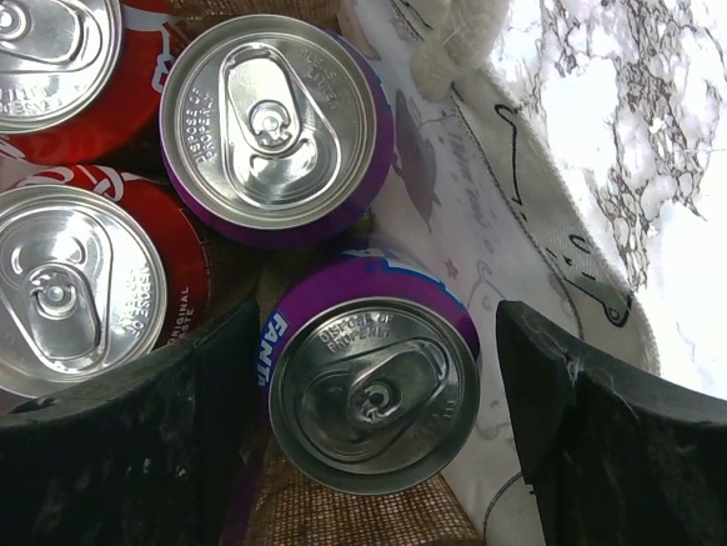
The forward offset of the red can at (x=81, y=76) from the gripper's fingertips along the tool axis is 3 centimetres.
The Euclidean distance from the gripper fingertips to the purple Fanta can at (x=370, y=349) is 3 centimetres.
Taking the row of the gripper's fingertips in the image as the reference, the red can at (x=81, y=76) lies above it.
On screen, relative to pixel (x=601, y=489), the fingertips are higher.
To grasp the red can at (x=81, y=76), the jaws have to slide left.
